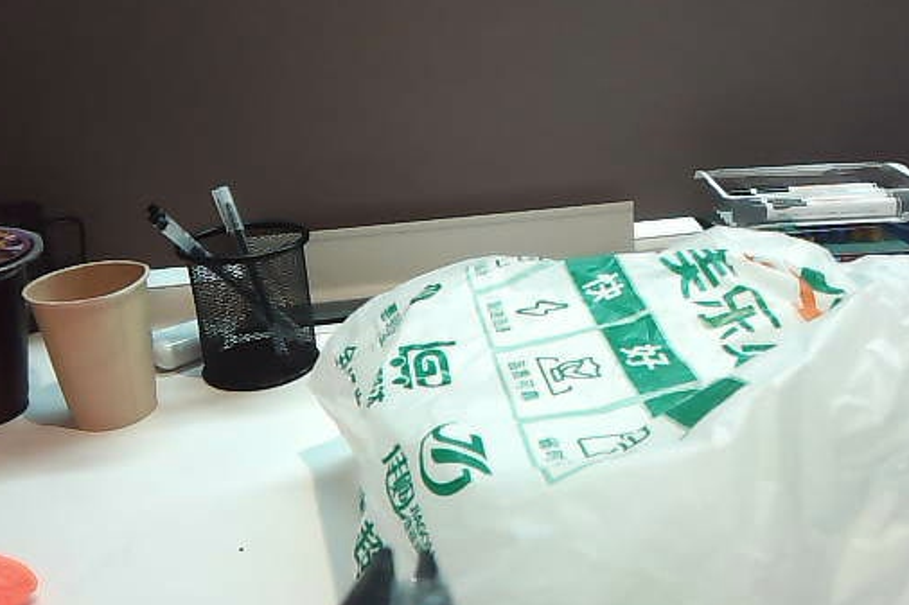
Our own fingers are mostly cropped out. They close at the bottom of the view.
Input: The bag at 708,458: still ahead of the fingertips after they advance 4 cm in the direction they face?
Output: yep
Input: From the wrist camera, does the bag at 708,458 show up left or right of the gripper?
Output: right
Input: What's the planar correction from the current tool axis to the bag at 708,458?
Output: right: 6.8 cm, then down: 7.2 cm
